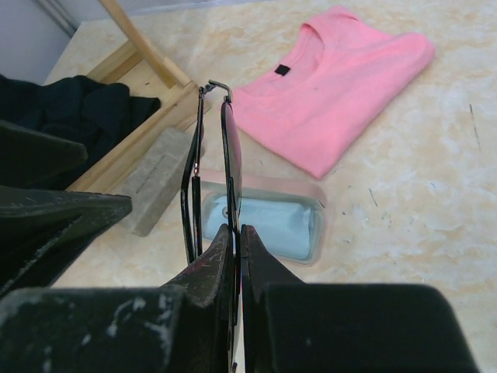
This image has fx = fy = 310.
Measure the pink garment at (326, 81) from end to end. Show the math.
Real size ≈ 23.4 cm
Endpoints: (266, 147), (375, 29)
Size in the image = sqrt((375 - 266)^2 + (147 - 29)^2) = 161 px
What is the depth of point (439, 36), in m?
0.42
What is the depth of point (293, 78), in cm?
44.6
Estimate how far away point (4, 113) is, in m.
0.45
